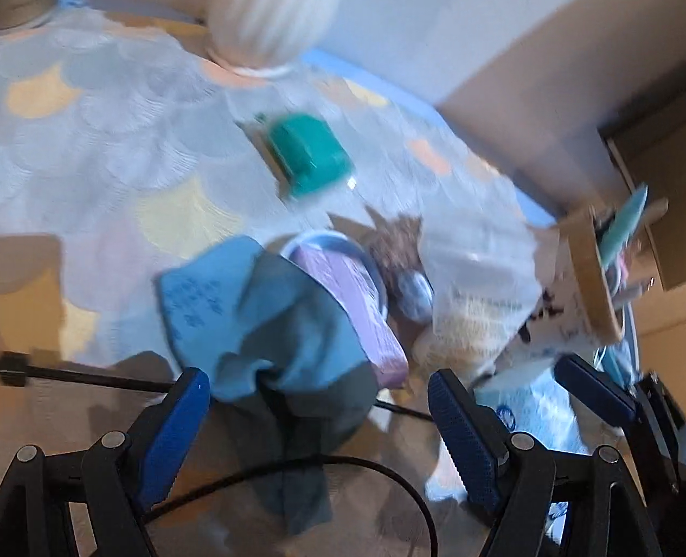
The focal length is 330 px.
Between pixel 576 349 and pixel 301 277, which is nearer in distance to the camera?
pixel 301 277

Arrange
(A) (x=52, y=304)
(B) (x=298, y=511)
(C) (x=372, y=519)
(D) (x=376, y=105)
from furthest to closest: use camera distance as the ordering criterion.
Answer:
(D) (x=376, y=105) > (C) (x=372, y=519) > (B) (x=298, y=511) > (A) (x=52, y=304)

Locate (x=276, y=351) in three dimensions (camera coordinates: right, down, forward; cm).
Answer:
(-2.9, 3.2, 14.1)

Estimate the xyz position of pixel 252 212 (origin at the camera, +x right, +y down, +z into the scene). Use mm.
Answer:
(-52, -38, 184)

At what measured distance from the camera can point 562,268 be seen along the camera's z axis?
6.54 inches

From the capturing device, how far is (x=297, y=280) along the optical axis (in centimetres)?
15.3

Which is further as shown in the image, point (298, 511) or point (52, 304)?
point (298, 511)

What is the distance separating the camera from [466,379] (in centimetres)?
18.1

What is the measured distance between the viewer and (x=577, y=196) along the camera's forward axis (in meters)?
0.515

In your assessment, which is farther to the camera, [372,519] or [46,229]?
[372,519]

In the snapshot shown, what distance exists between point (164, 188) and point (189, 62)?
11.3cm

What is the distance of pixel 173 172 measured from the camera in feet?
0.539

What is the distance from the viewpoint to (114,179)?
0.144 m

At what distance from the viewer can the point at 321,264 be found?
0.167m

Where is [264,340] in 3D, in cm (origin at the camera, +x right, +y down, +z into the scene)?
(-3.5, 2.8, 14.6)

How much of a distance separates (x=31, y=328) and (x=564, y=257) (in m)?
0.285

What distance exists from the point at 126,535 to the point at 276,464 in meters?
0.118

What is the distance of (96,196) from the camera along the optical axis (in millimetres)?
137

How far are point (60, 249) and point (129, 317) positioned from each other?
5.3 cm

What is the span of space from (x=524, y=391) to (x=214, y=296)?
19.8cm

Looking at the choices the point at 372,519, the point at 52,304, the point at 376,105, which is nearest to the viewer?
the point at 52,304

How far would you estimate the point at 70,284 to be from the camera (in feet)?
0.394

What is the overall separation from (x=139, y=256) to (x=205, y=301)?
42 millimetres
